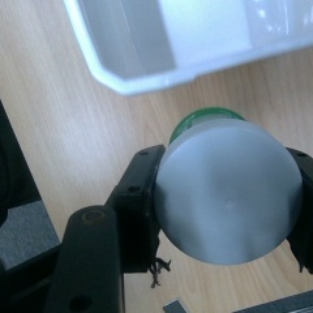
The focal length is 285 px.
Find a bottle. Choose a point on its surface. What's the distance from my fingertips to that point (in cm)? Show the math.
Where the fingertips would meet: at (213, 172), depth ≈ 11.2 cm
Bottle: at (228, 192), depth ≈ 7.9 cm
Forward = object depth - fingertip depth = 7.9 - 11.2 = -3.3 cm
Right of the fingertips ≈ 0.2 cm
Down from the fingertips ≈ 0.3 cm
Distance = √(forward² + right² + down²) = √((-3.3)² + 0.2² + 0.3²) = 3.3 cm
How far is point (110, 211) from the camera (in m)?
0.072
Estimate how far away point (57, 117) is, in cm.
27.6
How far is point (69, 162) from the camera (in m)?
0.287
